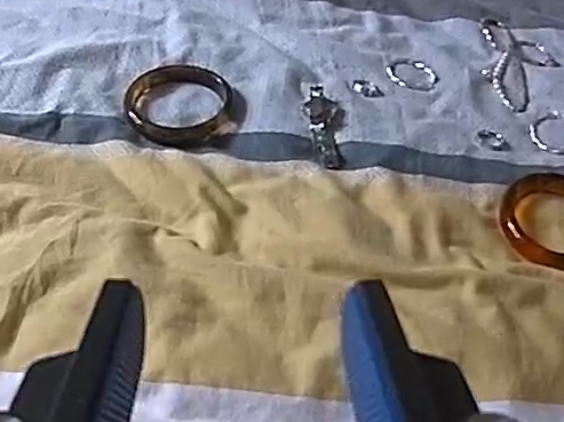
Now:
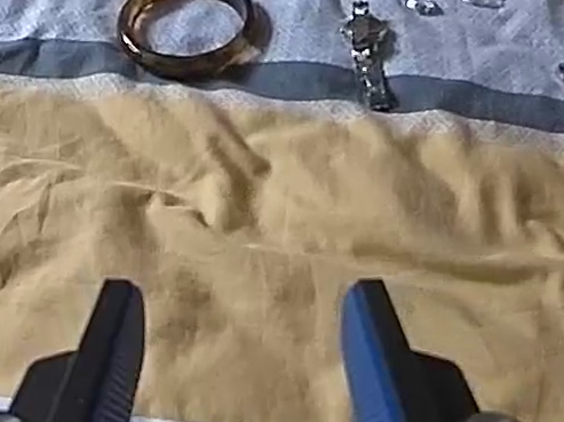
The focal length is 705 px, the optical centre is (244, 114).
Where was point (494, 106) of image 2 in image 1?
[423, 164]
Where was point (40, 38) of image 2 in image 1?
[61, 112]
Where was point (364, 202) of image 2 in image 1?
[320, 232]
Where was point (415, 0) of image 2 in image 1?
[361, 85]
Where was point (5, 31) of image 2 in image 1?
[31, 106]
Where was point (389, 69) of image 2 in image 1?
[339, 137]
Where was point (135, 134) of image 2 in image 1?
[142, 185]
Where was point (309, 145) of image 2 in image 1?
[277, 192]
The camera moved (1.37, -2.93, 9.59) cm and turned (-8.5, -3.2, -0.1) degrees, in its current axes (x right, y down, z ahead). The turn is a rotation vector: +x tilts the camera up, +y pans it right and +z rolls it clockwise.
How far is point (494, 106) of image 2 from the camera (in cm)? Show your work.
In image 1: (423, 164)
Lens distortion: too large to triangulate
Depth by eye ≈ 34.5 cm
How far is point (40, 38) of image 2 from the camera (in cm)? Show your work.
In image 1: (61, 112)
Lens distortion: too large to triangulate
Depth by eye ≈ 37.3 cm
